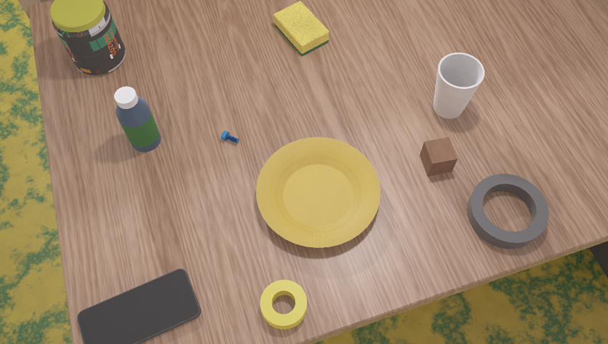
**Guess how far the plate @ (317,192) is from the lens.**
84.4 cm

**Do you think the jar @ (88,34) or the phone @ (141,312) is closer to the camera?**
The phone

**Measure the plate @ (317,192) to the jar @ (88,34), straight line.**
43.4 cm

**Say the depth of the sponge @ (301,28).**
97.1 cm

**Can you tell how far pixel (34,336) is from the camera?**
142.6 cm

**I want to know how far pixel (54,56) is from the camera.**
98.4 cm

